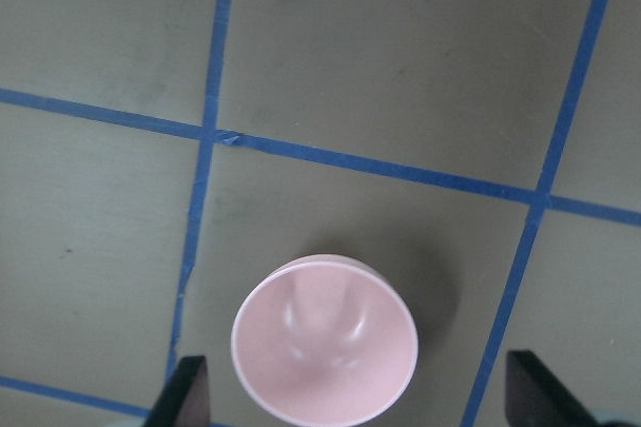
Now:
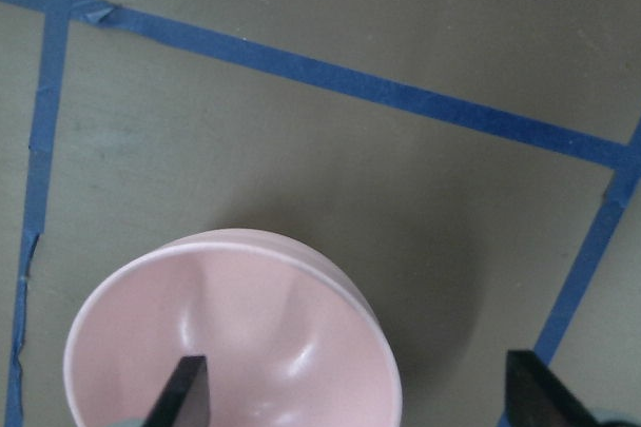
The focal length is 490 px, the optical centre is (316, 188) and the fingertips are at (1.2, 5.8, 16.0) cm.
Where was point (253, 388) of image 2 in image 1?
[328, 350]
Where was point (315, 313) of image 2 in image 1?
[364, 300]
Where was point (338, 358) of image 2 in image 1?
[379, 326]
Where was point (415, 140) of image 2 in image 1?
[414, 196]
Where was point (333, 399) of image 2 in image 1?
[378, 350]
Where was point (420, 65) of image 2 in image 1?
[413, 155]
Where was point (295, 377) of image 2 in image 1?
[353, 341]
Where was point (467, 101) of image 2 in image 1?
[442, 172]
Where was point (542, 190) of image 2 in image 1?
[489, 219]
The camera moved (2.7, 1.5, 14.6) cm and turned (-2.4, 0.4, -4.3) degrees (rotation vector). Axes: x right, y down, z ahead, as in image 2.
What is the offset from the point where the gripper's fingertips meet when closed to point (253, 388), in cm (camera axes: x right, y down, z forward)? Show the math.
Same point in image 1: (328, 350)
Lens distortion: small
With the camera's turn undone = (328, 350) rotated by (2.4, -0.4, 4.3) degrees = (313, 328)
Shift in x = 313 - 253 = 60 px
Pixels from centre = 313 - 316 = -3 px
Depth = (focal length * move right - pixels from centre * move ahead) / shift = (490 * 2.7 - (-3) * 14.6) / 60 = (1323 - (-43.8)) / 60 = 1366.8 / 60 = 22.8 cm
Right of the camera = (x - centre x) * depth / focal length = (253 - 316) * 22.8 / 490 = -2.9 cm
Down from the camera = (y - centre y) * depth / focal length = (388 - 188) * 22.8 / 490 = 9.3 cm
From the fingertips = (right, down, depth) - fingertips = (-2.9, 9.3, 22.8) - (1.2, 5.8, 16.0) = (-4.1, 3.5, 6.8) cm
Would the fingertips close on that exact spot? no
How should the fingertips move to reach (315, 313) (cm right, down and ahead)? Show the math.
Same point in image 1: (364, 300)
Lens distortion: small
With the camera's turn undone = (364, 300) rotated by (2.4, -0.4, 4.3) degrees = (352, 282)
Shift in x = 352 - 315 = 37 px
Pixels from centre = 352 - 316 = 36 px
Depth = (focal length * move right - pixels from centre * move ahead) / shift = (490 * 2.7 - 36 * 14.6) / 37 = (1323 - 525.6) / 37 = 797.4 / 37 = 21.6 cm
Right of the camera = (x - centre x) * depth / focal length = (315 - 316) * 21.6 / 490 = 0.0 cm
Down from the camera = (y - centre y) * depth / focal length = (313 - 188) * 21.6 / 490 = 5.5 cm
From the fingertips = (right, down, depth) - fingertips = (0.0, 5.5, 21.6) - (1.2, 5.8, 16.0) = (-1.2, -0.3, 5.6) cm
Would the fingertips close on that exact spot? no
